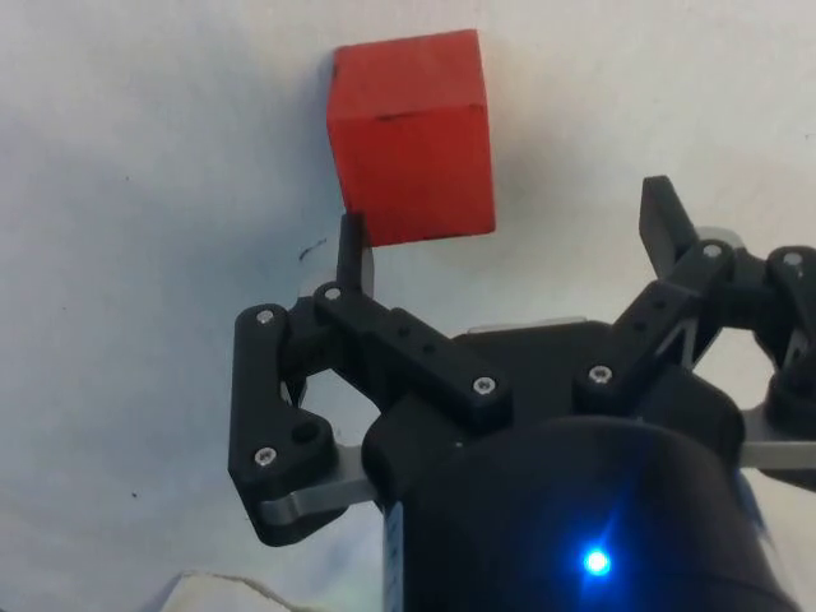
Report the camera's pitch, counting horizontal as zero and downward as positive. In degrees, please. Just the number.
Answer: 48
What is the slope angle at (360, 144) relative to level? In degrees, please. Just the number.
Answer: 4
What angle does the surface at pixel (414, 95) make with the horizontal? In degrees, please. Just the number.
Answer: 88
